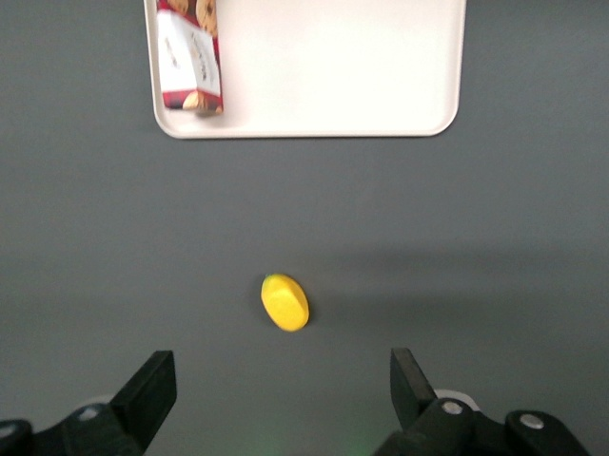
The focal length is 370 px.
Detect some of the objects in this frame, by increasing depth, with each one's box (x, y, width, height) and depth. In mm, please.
1. red white cookie box: [157, 0, 67, 115]; 394 mm
2. white tray: [145, 0, 321, 139]; 451 mm

